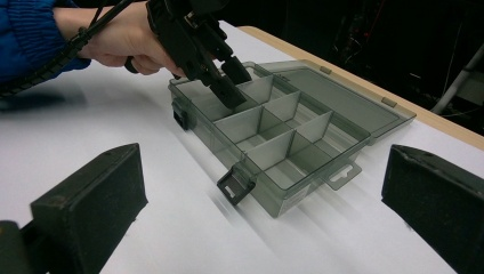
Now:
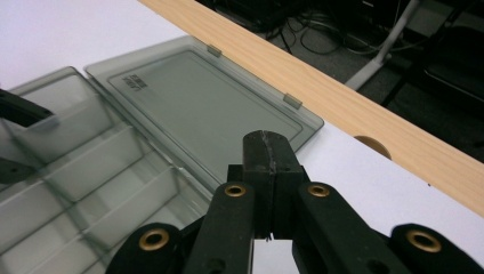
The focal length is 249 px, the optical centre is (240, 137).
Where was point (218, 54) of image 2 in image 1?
[329, 71]
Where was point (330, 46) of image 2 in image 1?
hidden
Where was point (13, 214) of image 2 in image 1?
[246, 118]
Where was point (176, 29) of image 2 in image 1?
[291, 57]
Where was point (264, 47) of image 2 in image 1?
[354, 76]
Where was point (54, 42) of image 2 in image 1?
hidden
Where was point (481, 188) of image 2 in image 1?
out of view
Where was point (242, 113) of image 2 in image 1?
[353, 106]
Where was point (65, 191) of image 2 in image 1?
[265, 117]
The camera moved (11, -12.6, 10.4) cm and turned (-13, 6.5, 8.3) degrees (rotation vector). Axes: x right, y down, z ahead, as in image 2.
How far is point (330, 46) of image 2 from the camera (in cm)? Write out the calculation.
In image 1: hidden, so can't triangulate
Depth ≈ 150.4 cm
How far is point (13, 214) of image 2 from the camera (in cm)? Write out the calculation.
In image 1: (246, 118)
Lens distortion: small
With the camera's turn undone = (246, 118) rotated by (13, -6.5, -8.3) degrees = (210, 60)
Shift in x = 210 − 13 = 197 px
Pixels from centre = 210 − 240 = -30 px
Depth = (focal length × move right − pixels from centre × move ahead) ÷ shift = (249 × 11 − (-30) × 10.4) ÷ 197 = (2739 − (-312)) ÷ 197 = 3051 ÷ 197 = 15.5 cm
